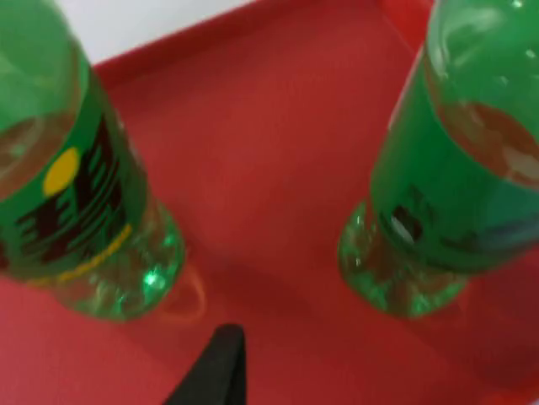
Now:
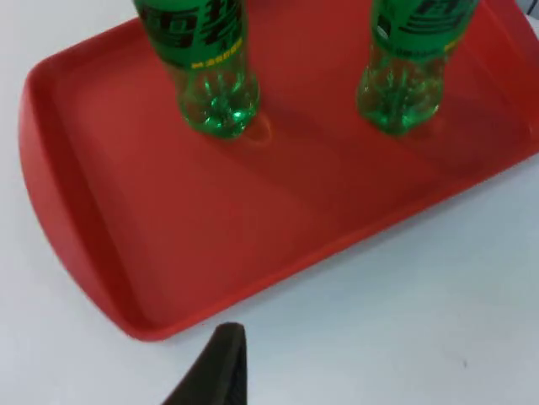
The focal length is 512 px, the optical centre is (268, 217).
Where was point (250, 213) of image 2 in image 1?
out of view
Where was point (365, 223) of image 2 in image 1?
out of view
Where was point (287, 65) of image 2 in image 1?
[232, 186]
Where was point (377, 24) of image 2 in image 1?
[392, 213]
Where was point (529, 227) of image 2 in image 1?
out of view
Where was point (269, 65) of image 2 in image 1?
[204, 185]
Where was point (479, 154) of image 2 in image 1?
[529, 354]
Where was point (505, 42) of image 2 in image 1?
out of view
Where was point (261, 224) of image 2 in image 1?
out of view
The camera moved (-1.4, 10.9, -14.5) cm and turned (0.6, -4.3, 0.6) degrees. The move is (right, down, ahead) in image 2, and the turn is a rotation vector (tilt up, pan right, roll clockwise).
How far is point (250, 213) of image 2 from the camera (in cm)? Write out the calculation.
Match in image 1: out of view, so can't triangulate
Depth by eye ≈ 37.3 cm
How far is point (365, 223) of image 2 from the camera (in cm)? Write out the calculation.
Match in image 1: out of view, so can't triangulate
Depth by eye ≈ 36.2 cm
